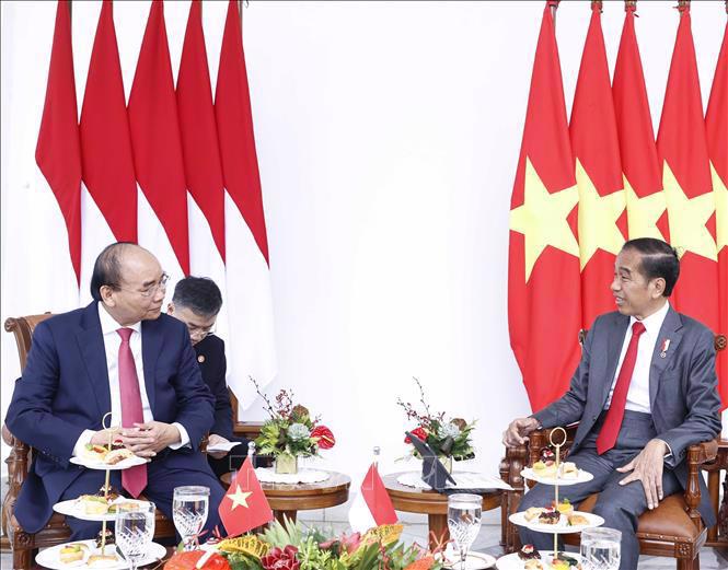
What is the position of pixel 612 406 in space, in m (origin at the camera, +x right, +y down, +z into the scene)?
(0.95, 0.47, 3.52)

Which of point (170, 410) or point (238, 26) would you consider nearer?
point (170, 410)

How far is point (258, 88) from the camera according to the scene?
5141 millimetres

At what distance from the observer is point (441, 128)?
5.05 meters

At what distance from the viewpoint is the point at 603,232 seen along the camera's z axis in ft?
14.8

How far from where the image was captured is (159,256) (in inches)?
181

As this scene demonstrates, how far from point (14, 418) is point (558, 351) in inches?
101

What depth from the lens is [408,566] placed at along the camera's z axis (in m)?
1.81

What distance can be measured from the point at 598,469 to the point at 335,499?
99cm

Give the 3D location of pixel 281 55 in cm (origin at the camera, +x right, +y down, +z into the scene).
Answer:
(-46, -129, 513)

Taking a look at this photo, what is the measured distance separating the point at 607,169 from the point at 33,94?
3.23 m

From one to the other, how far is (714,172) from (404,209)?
1.61 m

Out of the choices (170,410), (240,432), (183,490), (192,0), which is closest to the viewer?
(183,490)

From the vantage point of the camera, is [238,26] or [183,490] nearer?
[183,490]

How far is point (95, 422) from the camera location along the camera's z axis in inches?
122

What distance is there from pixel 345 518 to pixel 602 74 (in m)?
2.75

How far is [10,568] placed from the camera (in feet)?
12.8

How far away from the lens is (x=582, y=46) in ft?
16.4

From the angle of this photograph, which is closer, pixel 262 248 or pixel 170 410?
pixel 170 410

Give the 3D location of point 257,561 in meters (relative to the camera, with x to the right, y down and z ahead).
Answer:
(-0.21, 0.55, 1.83)

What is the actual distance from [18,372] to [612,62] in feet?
11.9

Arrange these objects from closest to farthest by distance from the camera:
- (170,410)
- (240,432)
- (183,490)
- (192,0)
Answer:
(183,490), (170,410), (240,432), (192,0)

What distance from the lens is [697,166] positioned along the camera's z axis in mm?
4504
